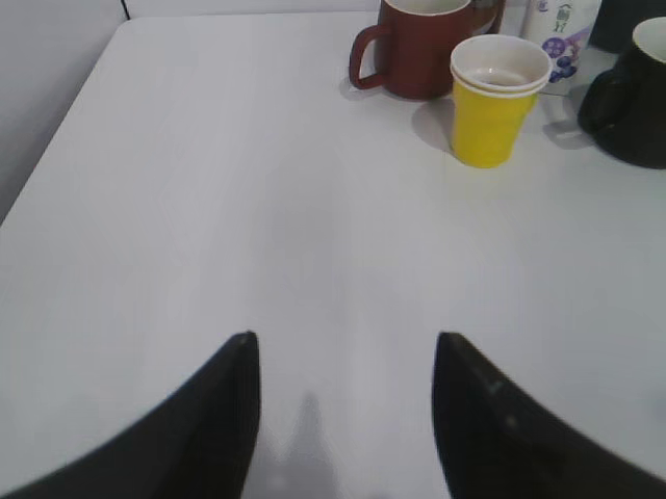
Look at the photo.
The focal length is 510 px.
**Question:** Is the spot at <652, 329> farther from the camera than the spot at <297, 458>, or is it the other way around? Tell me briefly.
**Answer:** That's the spot at <652, 329>.

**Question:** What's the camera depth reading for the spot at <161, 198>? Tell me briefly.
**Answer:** I'd say 40.8 cm.

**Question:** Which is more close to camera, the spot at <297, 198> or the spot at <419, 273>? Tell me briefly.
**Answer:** The nearer one is the spot at <419, 273>.

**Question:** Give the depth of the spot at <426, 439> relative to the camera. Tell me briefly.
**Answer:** Roughly 27.6 cm from the viewpoint.

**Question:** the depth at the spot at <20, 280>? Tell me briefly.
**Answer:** Close to 35.8 cm.

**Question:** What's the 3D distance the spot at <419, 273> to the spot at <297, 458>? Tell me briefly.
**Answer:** Around 14.2 cm, point to point.

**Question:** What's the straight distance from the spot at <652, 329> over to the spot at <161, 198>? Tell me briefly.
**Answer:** Roughly 35.4 cm in a straight line.

